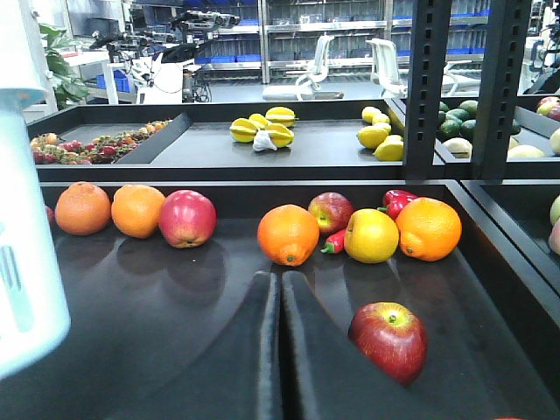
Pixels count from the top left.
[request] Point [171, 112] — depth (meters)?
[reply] About 1.613 meters.
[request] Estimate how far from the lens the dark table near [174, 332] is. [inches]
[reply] Estimated at 21.3 inches.
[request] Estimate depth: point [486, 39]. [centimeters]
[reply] It's about 74.9 centimeters away.
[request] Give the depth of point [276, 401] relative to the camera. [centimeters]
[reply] I'd estimate 8.3 centimeters.
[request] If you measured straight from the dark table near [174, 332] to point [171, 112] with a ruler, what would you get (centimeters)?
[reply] Just about 121.1 centimeters.
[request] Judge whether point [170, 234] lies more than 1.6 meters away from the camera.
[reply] no
